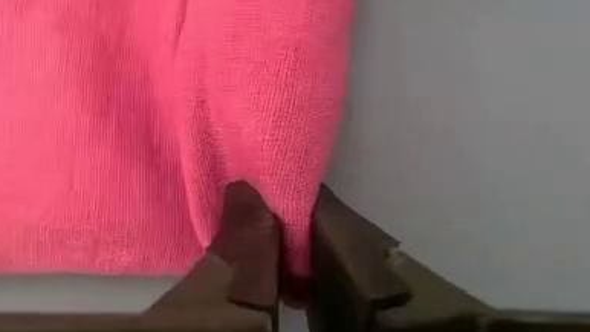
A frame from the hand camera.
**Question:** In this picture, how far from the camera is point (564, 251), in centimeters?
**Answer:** About 10.7 centimeters from the camera.

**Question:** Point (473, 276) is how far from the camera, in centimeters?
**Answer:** 10.7 centimeters from the camera.

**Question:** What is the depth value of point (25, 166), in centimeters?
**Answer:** Approximately 11.3 centimeters.

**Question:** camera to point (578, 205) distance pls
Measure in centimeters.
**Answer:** Looks like 10.8 centimeters.

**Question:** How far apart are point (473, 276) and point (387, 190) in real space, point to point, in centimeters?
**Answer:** Around 2.4 centimeters.

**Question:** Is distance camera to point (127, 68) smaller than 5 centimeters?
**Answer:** No

